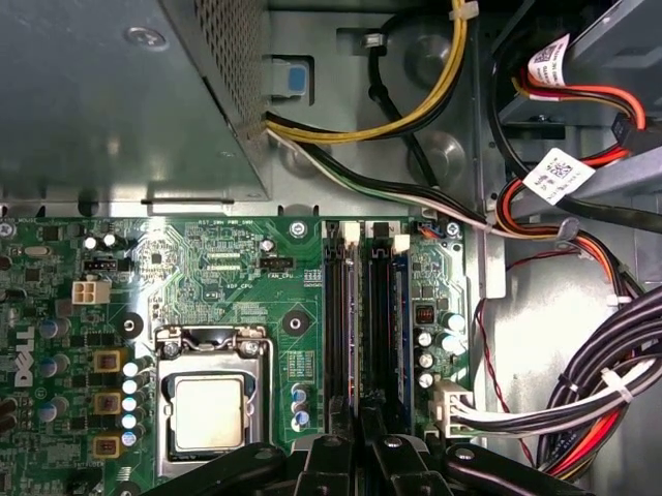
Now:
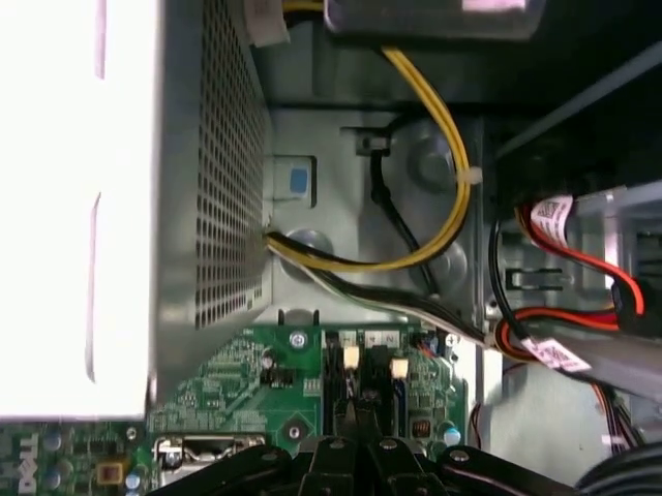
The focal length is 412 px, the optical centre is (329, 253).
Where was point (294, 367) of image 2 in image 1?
[294, 256]
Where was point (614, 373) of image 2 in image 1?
[619, 174]
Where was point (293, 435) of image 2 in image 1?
[294, 326]
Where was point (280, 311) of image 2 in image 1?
[280, 207]
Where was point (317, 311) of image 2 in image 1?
[316, 206]
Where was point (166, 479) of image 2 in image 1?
[164, 370]
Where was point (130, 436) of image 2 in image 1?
[128, 328]
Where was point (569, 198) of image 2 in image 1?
[566, 37]
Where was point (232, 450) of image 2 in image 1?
[231, 341]
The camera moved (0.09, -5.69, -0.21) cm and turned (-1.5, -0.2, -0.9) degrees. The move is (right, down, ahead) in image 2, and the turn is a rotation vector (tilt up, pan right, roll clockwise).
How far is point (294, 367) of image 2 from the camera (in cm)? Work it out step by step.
Match in image 1: (294, 256)
Lens distortion: small
Corrected for the turn = (294, 256) rotated by (1.5, 0.2, 0.9) degrees = (295, 245)
Disparity in y = 245 - 367 = -122 px
Pixels from centre = 245 - 253 = -8 px
Depth = (focal length × move down - pixels from centre × move ahead) / disparity = (412 × (-5.69) - (-8) × (-0.21)) / (-122) = (-2344.28 - 1.68) / (-122) = -2345.96 / (-122) = 19.2 cm
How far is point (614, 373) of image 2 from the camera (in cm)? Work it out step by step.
Match in image 1: (619, 174)
Lens distortion: small
Corrected for the turn = (619, 174) rotated by (1.5, 0.2, 0.9) degrees = (624, 167)
Disparity in y = 167 - 373 = -206 px
Pixels from centre = 167 - 253 = -86 px
Depth = (focal length × move down - pixels from centre × move ahead) / disparity = (412 × (-5.69) - (-86) × (-0.21)) / (-206) = (-2344.28 - 18.06) / (-206) = -2362.34 / (-206) = 11.5 cm
